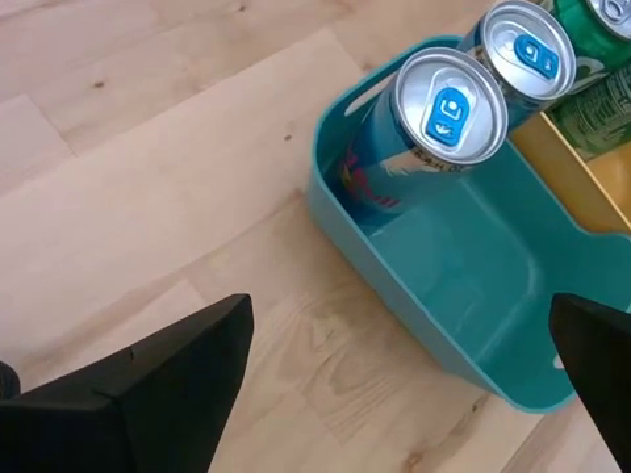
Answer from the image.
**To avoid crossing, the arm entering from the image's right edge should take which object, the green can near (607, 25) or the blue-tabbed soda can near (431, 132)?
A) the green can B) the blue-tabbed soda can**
A)

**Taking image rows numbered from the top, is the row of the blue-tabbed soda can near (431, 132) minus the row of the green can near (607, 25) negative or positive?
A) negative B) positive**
B)

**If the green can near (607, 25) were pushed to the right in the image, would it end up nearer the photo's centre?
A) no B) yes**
A)

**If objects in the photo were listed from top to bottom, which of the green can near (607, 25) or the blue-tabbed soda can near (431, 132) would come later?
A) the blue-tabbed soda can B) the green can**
A)

